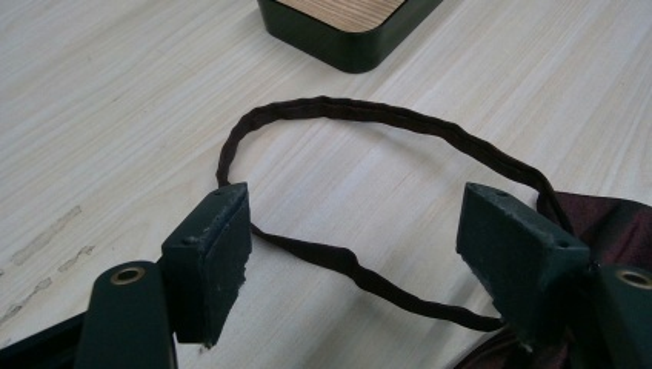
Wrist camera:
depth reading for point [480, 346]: 13.5 cm
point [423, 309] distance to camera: 14.2 cm
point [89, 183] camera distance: 18.7 cm
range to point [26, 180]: 19.1 cm
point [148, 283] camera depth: 6.4 cm
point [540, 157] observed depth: 17.4 cm
